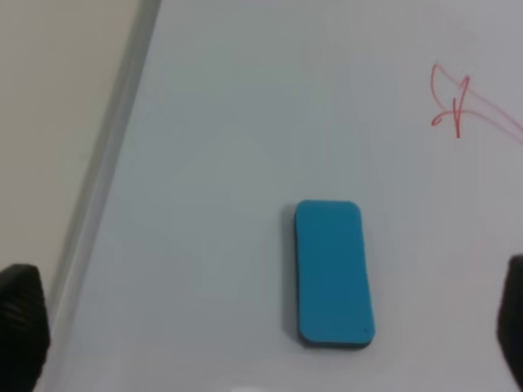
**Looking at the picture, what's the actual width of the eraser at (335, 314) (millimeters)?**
47 mm

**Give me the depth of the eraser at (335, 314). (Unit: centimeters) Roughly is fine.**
36 cm

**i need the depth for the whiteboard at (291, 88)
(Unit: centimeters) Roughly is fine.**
51 cm

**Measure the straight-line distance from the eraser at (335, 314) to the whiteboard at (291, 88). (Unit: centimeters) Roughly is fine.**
23 cm

